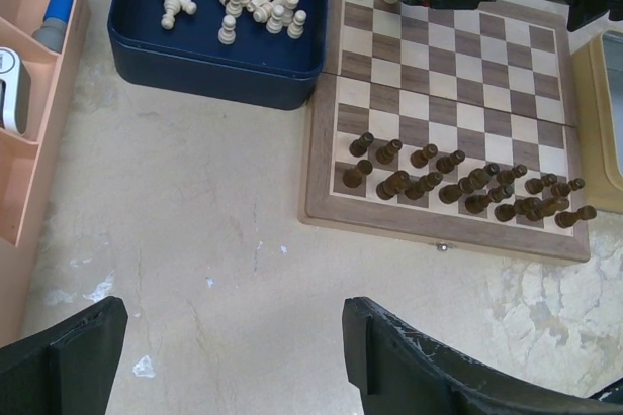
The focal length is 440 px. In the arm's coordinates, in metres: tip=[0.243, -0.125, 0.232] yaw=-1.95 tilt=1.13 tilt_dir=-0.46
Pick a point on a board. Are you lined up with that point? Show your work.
Board: pixel (447, 78)
Spot straight below the gripper: (204, 341)
Offset right in the image ~ 0.232 m
Offset up in the image ~ 0.258 m
Image right, in the arm's axes = (cos(yaw), sin(yaw)) = (cos(-1.95), sin(-1.95)) = (-0.370, -0.929)
Image up, in the arm's axes = (-sin(yaw), cos(yaw)) = (0.929, -0.370)
Move = offset right * image right + offset up * image up = 0.232 * (-0.370, -0.929) + 0.258 * (0.929, -0.370) = (0.154, -0.311) m
Target = tip + move = (0.243, -0.125) + (0.154, -0.311) = (0.397, -0.436) m
Length of the move = sqrt(0.154**2 + (-0.311)**2) = 0.347 m
Lined up (within 0.02 m)? 0.347 >= 0.02, so no
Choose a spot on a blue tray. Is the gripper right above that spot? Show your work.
Blue tray: pixel (260, 72)
Spot straight below the gripper: (204, 341)
Offset right in the image ~ 0.035 m
Offset up in the image ~ 0.217 m
Image right, in the arm's axes = (cos(yaw), sin(yaw)) = (cos(-1.95), sin(-1.95)) = (-0.370, -0.929)
Image up, in the arm's axes = (-sin(yaw), cos(yaw)) = (0.929, -0.370)
Move = offset right * image right + offset up * image up = 0.035 * (-0.370, -0.929) + 0.217 * (0.929, -0.370) = (0.189, -0.113) m
Target = tip + move = (0.243, -0.125) + (0.189, -0.113) = (0.432, -0.238) m
Length of the move = sqrt(0.189**2 + (-0.113)**2) = 0.220 m
Lined up (within 0.02 m)? 0.220 >= 0.02, so no
